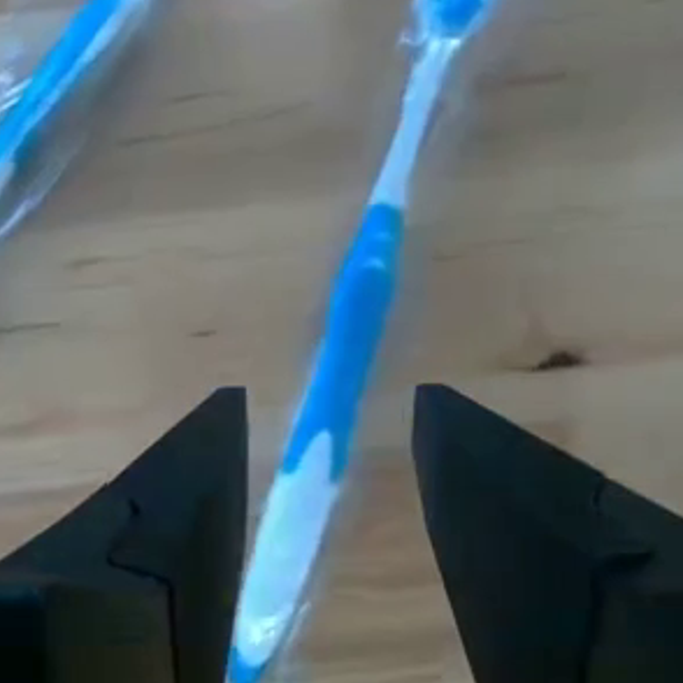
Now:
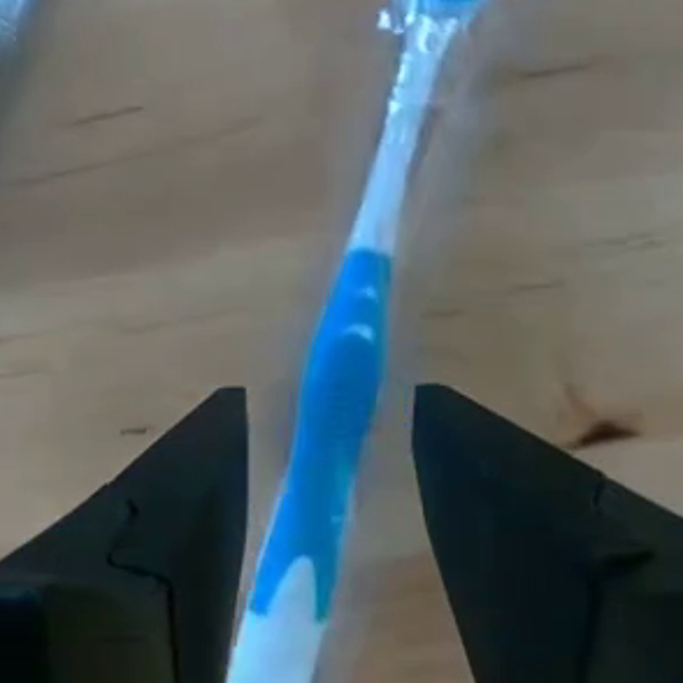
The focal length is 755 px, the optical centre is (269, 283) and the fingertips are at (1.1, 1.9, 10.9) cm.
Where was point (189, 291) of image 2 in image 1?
[252, 228]
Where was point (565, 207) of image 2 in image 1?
[541, 182]
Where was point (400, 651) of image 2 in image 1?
[391, 522]
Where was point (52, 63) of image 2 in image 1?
[168, 55]
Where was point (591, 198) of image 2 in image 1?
[560, 177]
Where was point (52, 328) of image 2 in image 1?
[152, 251]
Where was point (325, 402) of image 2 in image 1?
[347, 318]
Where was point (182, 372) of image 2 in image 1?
[243, 292]
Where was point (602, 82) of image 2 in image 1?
[571, 90]
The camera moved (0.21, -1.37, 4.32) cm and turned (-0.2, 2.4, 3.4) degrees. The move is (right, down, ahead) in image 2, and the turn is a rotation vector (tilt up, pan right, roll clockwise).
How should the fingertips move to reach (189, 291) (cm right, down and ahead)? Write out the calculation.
Same point in image 1: (252, 228)
Lens distortion: small
With the camera's turn undone = (252, 228) rotated by (0.2, -2.4, -3.4) degrees = (217, 227)
Parallax in y = 227 - 291 = -64 px
Pixels from centre = 227 - 283 = -56 px
Depth = (focal length * move down - pixels from centre * move ahead) / parallax = (755 * (-1.37) - (-56) * 4.32) / (-64) = (-1034.35 - (-241.92)) / (-64) = -792.43 / (-64) = 12.4 cm
Right of the camera = (x - centre x) * depth / focal length = (189 - 269) * 12.4 / 755 = -1.3 cm
Down from the camera = (y - centre y) * depth / focal length = (291 - 283) * 12.4 / 755 = 0.1 cm
From the fingertips = (right, down, depth) - fingertips = (-1.3, 0.1, 12.4) - (1.1, 1.9, 10.9) = (-2.4, -1.8, 1.5) cm
Is that point where the fingertips would close? no
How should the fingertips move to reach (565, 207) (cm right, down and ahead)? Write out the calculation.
Same point in image 1: (541, 182)
Lens distortion: small
With the camera's turn undone = (541, 182) rotated by (0.2, -2.4, -3.4) degrees = (500, 166)
Parallax in x = 500 - 565 = -65 px
Pixels from centre = 500 - 269 = 231 px
Depth = (focal length * move right - pixels from centre * move ahead) / parallax = (755 * 0.21 - 231 * 4.32) / (-65) = (158.55 - 997.92) / (-65) = -839.37 / (-65) = 12.9 cm
Right of the camera = (x - centre x) * depth / focal length = (565 - 269) * 12.9 / 755 = 5.1 cm
Down from the camera = (y - centre y) * depth / focal length = (207 - 283) * 12.9 / 755 = -1.3 cm
From the fingertips = (right, down, depth) - fingertips = (5.1, -1.3, 12.9) - (1.1, 1.9, 10.9) = (4.0, -3.2, 2.0) cm
Is that point where the fingertips would close? no
